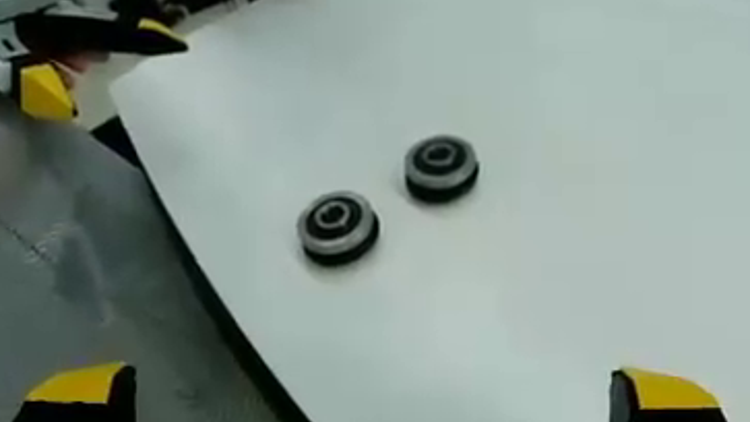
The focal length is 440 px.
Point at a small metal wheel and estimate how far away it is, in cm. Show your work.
Position in the image: (337, 226)
Opposite edges: (300, 240), (377, 215)
Span in the image = sqrt((377 - 300)^2 + (240 - 215)^2) = 81 px
Actual span: about 4.3 cm
Distance from the camera = focal length * actual span / span in the image = 440 * 4.3 / 81 = 23.4 cm
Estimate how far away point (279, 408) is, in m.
0.18
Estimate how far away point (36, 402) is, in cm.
6.8
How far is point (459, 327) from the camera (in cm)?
18.9
